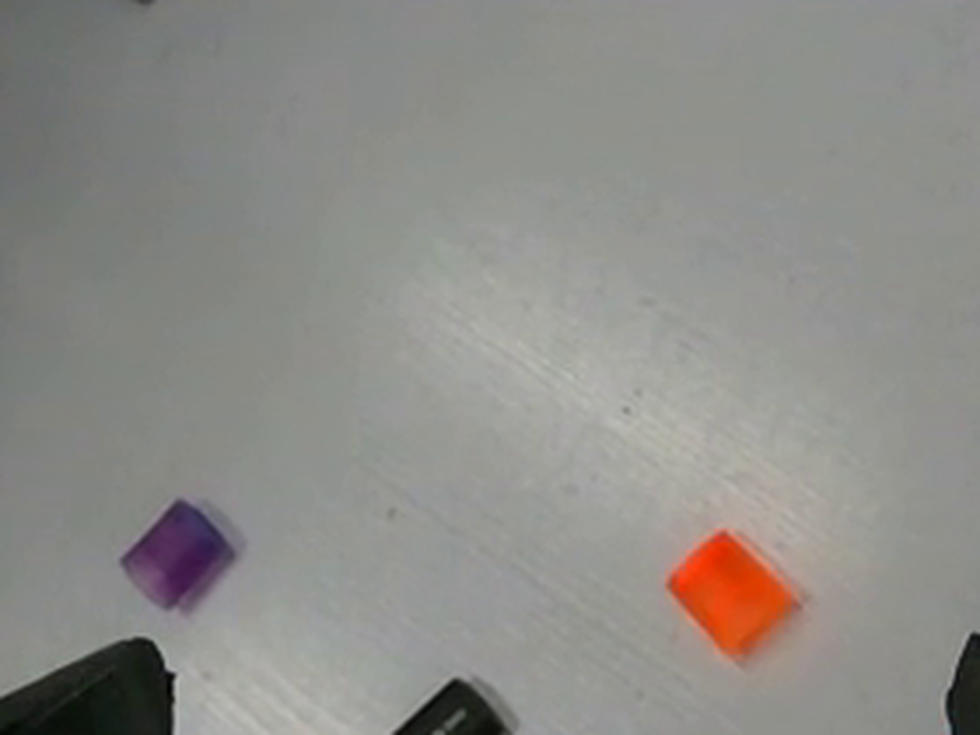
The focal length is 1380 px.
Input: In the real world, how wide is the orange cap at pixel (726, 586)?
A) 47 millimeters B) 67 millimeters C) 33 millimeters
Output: C)
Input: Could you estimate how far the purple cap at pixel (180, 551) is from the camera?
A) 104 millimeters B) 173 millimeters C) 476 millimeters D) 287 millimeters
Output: C)
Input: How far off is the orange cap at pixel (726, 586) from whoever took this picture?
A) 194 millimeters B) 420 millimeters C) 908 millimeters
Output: B)
